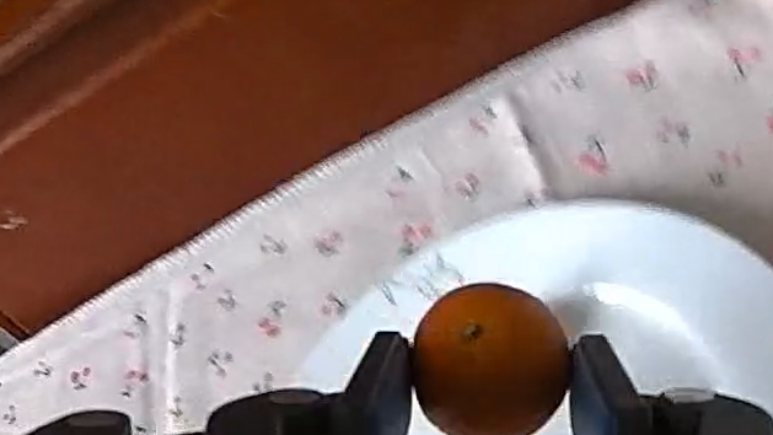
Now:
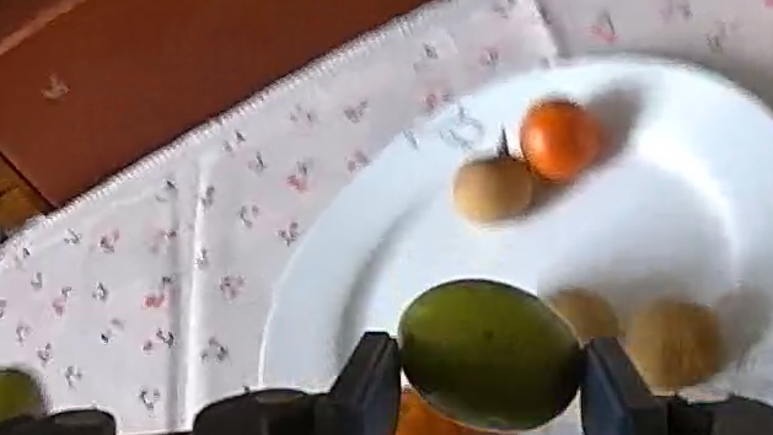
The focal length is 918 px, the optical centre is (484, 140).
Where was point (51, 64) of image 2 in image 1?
[5, 196]
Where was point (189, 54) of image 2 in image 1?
[150, 182]
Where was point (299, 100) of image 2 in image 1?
[267, 227]
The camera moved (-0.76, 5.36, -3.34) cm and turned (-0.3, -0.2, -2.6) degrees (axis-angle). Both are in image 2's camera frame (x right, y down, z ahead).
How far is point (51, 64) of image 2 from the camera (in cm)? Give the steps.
Match in image 1: (5, 196)
Lens distortion: too large to triangulate
Estimated depth: about 43.1 cm
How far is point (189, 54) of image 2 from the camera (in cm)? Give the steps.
Match in image 1: (150, 182)
Lens distortion: too large to triangulate
Estimated depth: about 44.5 cm
